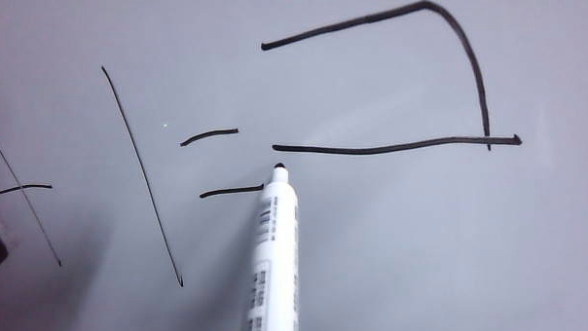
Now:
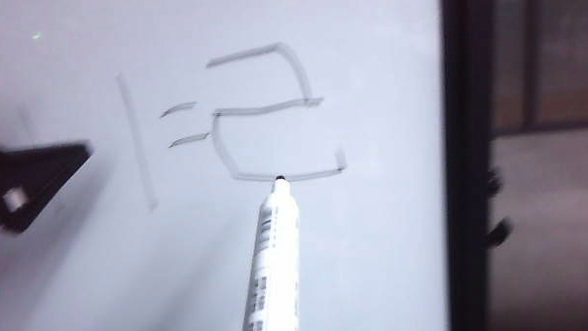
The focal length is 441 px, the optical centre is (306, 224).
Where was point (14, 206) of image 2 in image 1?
out of view
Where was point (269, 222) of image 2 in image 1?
moved
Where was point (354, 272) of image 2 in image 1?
out of view
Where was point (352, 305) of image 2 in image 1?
out of view
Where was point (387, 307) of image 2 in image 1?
out of view
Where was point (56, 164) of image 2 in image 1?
out of view
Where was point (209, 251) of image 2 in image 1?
out of view
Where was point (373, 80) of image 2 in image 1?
out of view
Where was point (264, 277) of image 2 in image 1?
moved
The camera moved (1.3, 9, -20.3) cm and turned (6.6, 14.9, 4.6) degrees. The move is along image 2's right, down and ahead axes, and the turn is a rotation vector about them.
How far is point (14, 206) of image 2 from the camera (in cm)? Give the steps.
Match in image 1: out of view, so can't triangulate
Depth by eye ~ 27.5 cm
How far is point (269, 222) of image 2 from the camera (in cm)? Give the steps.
Match in image 1: it moved, so can't triangulate
Depth by eye ~ 14.5 cm
